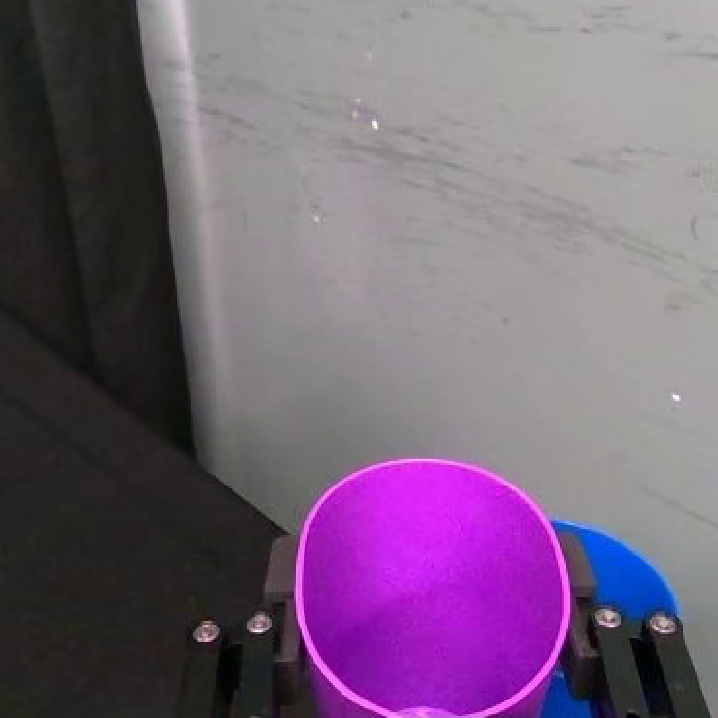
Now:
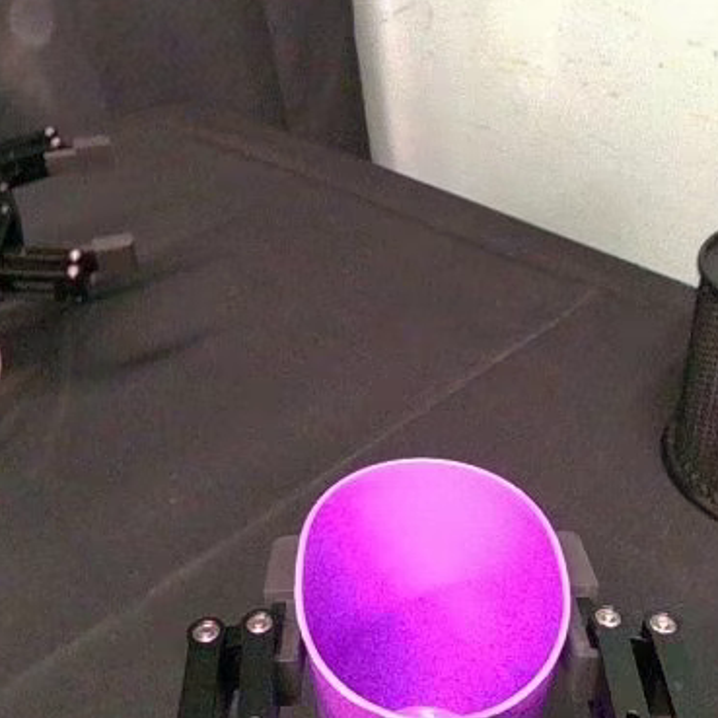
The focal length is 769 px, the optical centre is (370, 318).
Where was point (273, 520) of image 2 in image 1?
out of view
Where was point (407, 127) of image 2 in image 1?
[223, 317]
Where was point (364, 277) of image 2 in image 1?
[82, 610]
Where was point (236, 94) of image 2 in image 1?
[24, 290]
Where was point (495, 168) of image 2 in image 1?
[305, 376]
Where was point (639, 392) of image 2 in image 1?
out of view
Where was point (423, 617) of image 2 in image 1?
moved
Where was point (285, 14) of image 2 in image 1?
[85, 211]
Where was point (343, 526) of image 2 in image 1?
moved
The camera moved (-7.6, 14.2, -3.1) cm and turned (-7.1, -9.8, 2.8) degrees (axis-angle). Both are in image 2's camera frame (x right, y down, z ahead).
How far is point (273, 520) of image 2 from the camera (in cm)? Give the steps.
Same point in image 1: out of view, so can't triangulate
Depth by eye ≈ 33.3 cm
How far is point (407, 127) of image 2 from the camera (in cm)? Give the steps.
Same point in image 1: (223, 317)
Lens distortion: small
Without the rotation = (223, 317) rotated by (7.1, 9.8, -2.8) degrees = (354, 226)
Disparity in y = 226 - 127 = 99 px
Pixels from centre = 226 - 318 = -92 px
Depth = (focal length * move down - pixels from centre * move ahead) / disparity = (769 * 14.2 - (-92) * (-3.1)) / 99 = (10919.8 - 285.2) / 99 = 10634.6 / 99 = 107.4 cm
